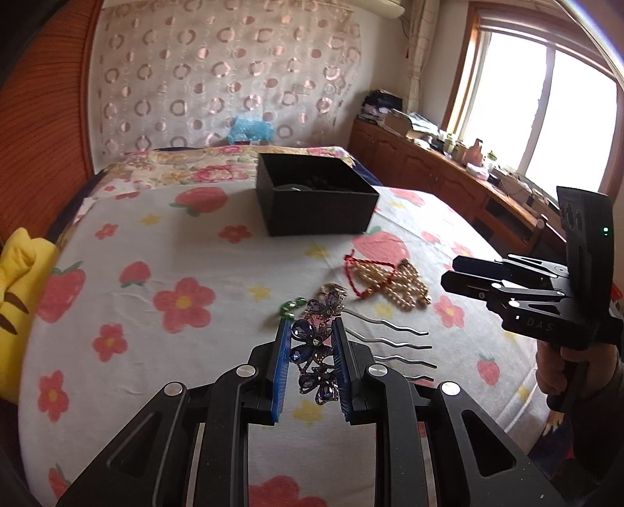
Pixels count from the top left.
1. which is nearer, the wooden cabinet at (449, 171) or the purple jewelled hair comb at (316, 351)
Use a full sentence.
Between the wooden cabinet at (449, 171) and the purple jewelled hair comb at (316, 351), the lens is nearest to the purple jewelled hair comb.
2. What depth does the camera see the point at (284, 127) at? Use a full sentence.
The point at (284, 127) appears at a camera distance of 1.87 metres.
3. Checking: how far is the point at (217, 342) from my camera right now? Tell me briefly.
The point at (217, 342) is at a depth of 0.16 metres.
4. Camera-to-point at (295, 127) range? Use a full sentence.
The point at (295, 127) has a depth from the camera of 1.89 metres.
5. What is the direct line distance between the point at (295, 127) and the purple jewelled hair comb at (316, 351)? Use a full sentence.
The point at (295, 127) and the purple jewelled hair comb at (316, 351) sit about 2.19 metres from each other.
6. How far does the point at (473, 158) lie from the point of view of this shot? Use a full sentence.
The point at (473, 158) lies at roughly 1.25 metres from the camera.
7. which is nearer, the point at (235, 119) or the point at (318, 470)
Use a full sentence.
Between the point at (235, 119) and the point at (318, 470), the lens is nearest to the point at (318, 470).
